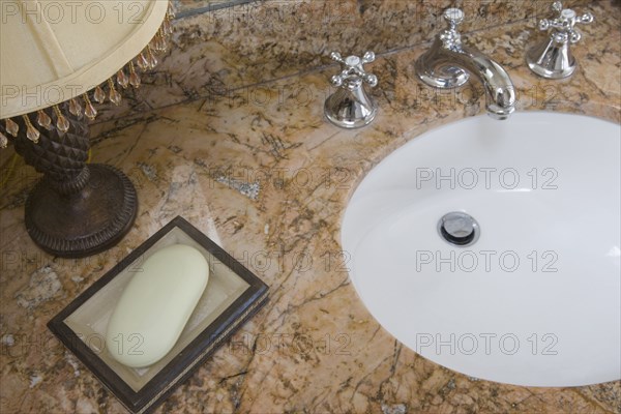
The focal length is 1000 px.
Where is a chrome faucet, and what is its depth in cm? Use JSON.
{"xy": [464, 64], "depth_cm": 123.0}
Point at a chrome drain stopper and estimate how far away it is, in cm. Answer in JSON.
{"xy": [459, 229], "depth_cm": 136.3}
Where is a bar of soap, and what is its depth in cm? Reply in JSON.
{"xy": [156, 305], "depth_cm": 106.0}
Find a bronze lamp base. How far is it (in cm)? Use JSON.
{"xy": [75, 195], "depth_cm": 114.2}
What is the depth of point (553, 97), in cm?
131.3
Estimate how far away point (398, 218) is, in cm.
135.4
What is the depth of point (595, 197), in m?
1.37
